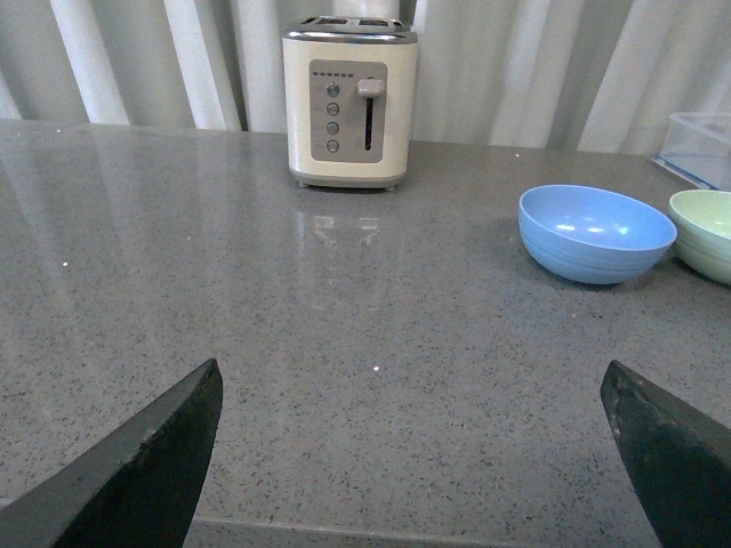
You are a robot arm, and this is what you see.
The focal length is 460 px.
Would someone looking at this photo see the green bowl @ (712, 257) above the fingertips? Yes
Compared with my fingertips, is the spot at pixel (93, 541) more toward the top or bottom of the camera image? Bottom
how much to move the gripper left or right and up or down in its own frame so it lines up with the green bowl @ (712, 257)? Right 307 mm, then down 118 mm
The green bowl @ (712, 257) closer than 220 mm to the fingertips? No
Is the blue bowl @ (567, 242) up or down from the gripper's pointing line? Down
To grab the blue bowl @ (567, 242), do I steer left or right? Right
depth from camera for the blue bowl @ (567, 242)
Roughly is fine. About 371 mm
